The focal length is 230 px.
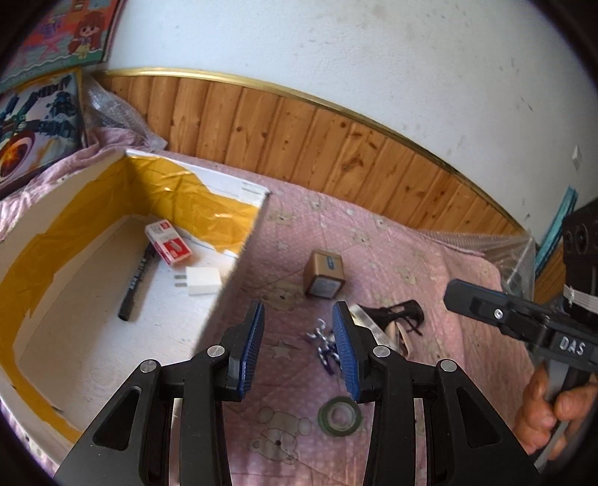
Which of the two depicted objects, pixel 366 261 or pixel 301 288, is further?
pixel 366 261

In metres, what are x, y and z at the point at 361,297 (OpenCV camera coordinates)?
(0.104, 0.078, 0.352)

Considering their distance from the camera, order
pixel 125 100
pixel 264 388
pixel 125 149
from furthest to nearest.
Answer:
pixel 125 100 → pixel 125 149 → pixel 264 388

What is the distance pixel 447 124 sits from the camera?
447 mm

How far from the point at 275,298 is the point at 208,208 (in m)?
0.147

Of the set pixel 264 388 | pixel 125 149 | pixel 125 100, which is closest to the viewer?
pixel 264 388

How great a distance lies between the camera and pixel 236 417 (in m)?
0.169

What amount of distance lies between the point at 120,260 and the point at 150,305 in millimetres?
88

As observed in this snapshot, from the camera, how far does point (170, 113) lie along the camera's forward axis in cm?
47.4

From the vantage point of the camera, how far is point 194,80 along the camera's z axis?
0.422m

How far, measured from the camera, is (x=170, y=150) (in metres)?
0.537

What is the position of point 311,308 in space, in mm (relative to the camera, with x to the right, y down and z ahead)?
(20, 81, 305)

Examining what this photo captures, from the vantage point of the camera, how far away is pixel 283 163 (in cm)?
56.0

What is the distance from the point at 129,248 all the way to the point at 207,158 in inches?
14.91

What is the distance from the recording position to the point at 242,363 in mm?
73

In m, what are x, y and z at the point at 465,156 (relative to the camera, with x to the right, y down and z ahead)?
(0.481, -0.261, 0.489)

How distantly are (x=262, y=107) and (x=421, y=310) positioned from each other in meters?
0.542

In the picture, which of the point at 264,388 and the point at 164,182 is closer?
the point at 264,388

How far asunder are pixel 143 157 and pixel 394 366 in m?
0.335

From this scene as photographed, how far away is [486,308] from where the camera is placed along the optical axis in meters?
0.096

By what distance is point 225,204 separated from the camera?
277 millimetres

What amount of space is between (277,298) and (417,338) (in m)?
0.236

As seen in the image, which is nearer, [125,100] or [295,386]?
[295,386]
